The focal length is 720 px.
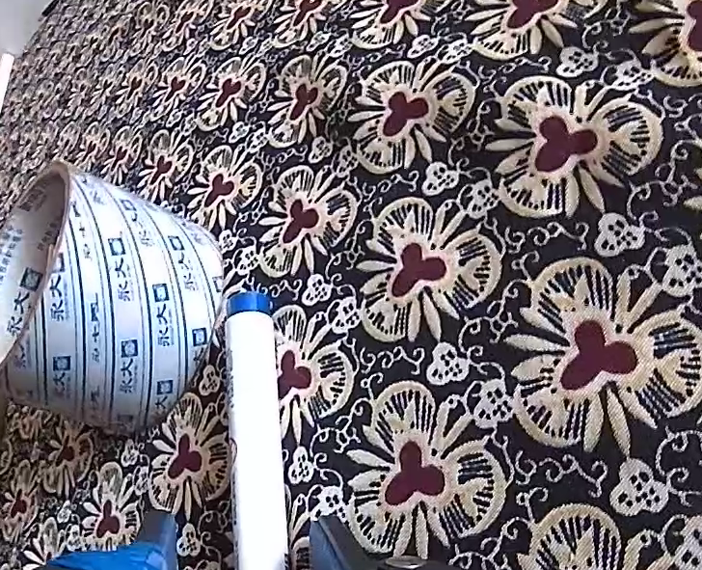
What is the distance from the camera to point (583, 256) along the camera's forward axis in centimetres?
14.2

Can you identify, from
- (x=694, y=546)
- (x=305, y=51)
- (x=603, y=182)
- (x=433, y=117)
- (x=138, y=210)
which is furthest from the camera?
(x=305, y=51)

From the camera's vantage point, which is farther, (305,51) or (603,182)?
(305,51)

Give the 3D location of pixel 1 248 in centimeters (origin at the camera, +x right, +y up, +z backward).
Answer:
(-12.9, 1.6, -24.5)

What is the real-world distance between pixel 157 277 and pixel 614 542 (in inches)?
5.92

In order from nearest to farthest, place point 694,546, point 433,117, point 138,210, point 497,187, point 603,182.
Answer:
point 694,546 < point 603,182 < point 497,187 < point 433,117 < point 138,210

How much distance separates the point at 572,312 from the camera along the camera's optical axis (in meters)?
0.139

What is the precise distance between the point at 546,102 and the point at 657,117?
0.030m

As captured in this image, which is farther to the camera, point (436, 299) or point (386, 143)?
point (386, 143)

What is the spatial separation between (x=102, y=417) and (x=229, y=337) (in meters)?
0.058

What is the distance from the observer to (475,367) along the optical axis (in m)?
0.151

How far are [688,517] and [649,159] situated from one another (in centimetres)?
7.0

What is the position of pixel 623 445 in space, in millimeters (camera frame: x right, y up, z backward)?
(50, -27, -121)

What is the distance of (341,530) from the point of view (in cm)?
12.1

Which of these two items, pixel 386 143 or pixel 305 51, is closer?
pixel 386 143

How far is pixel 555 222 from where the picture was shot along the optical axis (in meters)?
0.149

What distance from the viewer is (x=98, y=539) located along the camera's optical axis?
0.754ft

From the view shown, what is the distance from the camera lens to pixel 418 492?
0.487ft

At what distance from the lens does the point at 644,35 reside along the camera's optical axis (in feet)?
0.488

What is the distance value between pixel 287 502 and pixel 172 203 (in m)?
0.147

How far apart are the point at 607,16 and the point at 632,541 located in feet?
0.387

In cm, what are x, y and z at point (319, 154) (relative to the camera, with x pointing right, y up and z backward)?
(-0.9, 4.0, -22.1)

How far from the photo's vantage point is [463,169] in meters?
0.175
